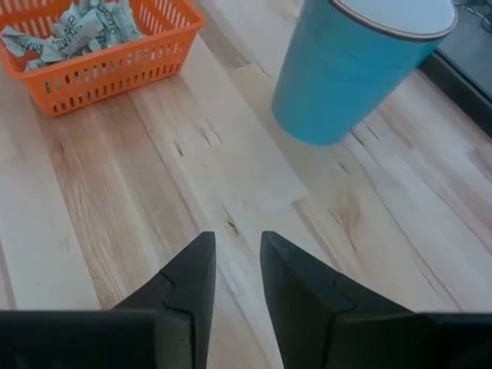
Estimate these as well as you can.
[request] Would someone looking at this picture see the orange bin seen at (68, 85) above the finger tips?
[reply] yes
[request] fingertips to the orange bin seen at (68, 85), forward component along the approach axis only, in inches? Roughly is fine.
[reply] 6 inches
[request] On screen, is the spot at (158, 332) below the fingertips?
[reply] yes
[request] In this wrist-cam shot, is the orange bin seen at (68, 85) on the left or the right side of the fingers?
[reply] left
